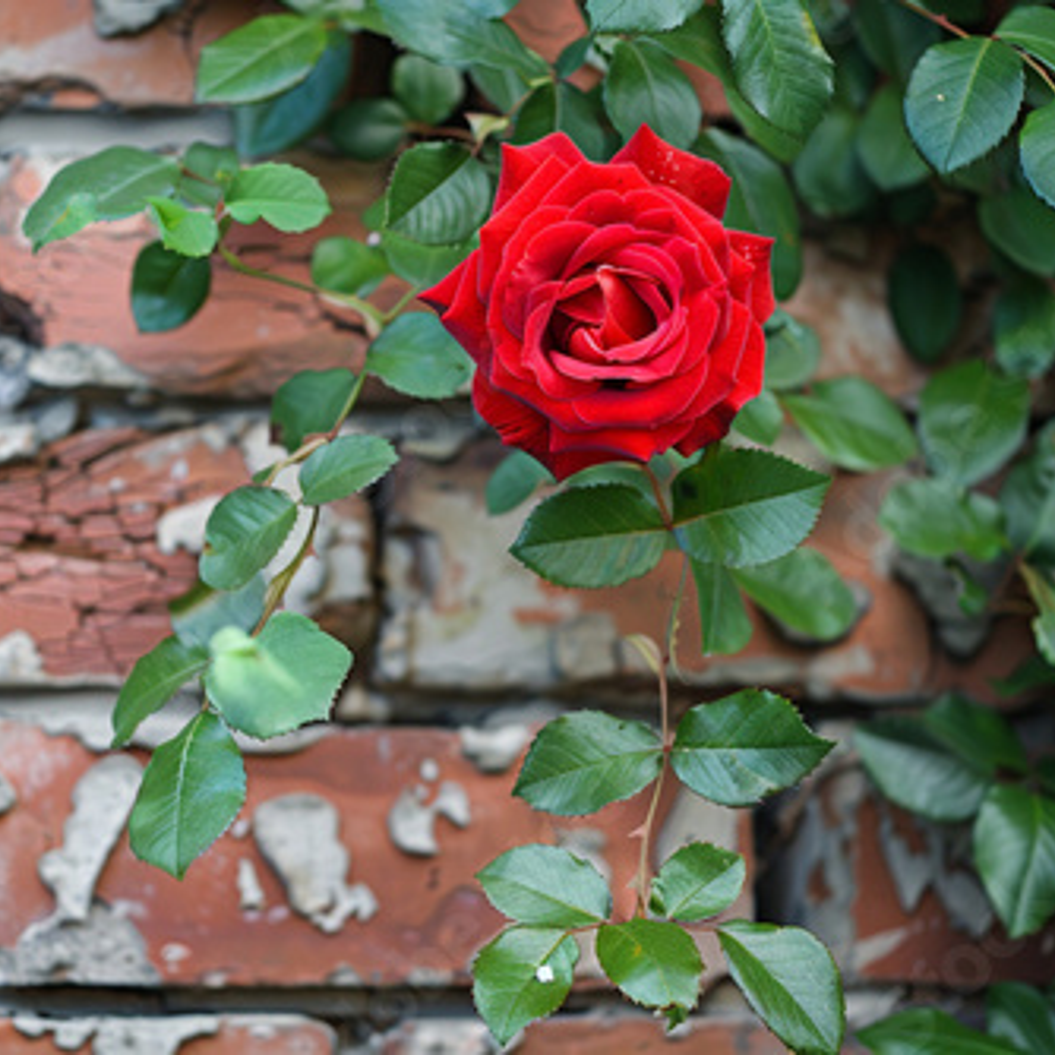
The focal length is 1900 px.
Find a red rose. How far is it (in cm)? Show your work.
Location: (611, 304)
Endpoints: (608, 459), (639, 131)
Size in pixels = √((639 − 608)² + (459 − 131)²) = 329 px
Actual size ≈ 8.4 cm
Distance = focal length × actual size / size in pixels = 1900 × 8.4 / 329 = 48.5 cm
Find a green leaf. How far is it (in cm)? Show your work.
Location: (187, 794)
Endpoints: (156, 863), (219, 718)
Size in pixels = √((219 − 156)² + (863 − 718)²) = 158 px
Actual size ≈ 4.1 cm
Distance = focal length × actual size / size in pixels = 1900 × 4.1 / 158 = 49.3 cm
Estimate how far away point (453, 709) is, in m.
0.622
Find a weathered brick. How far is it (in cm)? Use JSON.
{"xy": [260, 863], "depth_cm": 59.9}
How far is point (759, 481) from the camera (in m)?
0.520
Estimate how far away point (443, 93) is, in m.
0.607
